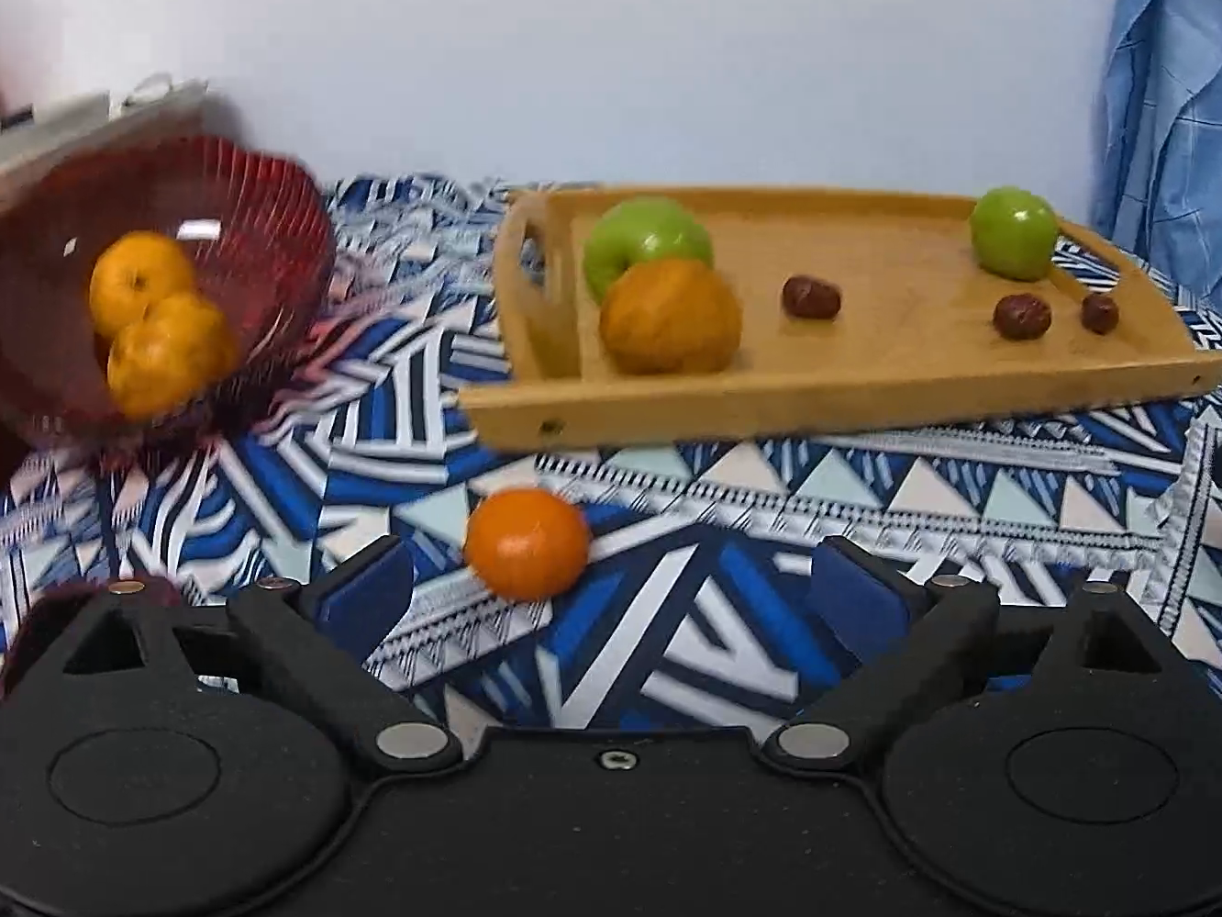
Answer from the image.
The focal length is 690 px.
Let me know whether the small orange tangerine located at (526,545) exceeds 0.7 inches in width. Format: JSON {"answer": true}
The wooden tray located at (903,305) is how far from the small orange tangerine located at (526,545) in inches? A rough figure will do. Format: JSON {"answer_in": 9}
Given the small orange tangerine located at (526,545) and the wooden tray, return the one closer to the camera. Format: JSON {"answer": "small orange tangerine"}
